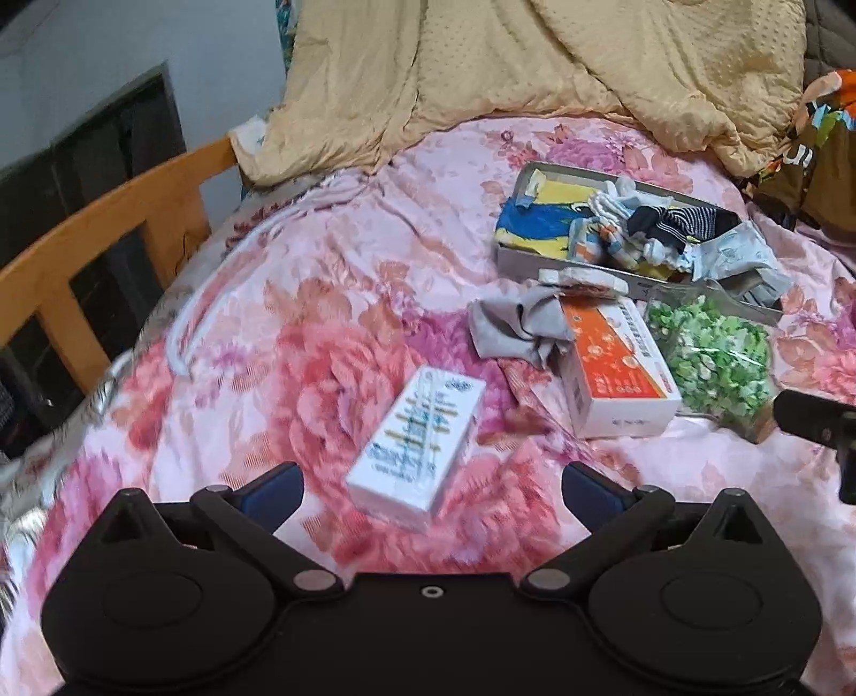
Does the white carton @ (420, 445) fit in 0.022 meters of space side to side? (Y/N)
N.
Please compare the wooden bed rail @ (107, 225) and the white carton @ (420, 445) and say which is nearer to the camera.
The white carton sits closer.
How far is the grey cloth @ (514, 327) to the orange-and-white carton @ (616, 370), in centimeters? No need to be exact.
Looks like 9 centimeters.
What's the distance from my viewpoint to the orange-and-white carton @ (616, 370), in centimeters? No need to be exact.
The camera is 27 centimeters from the orange-and-white carton @ (616, 370).
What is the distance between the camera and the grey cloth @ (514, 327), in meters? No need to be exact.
0.32 meters, roughly.
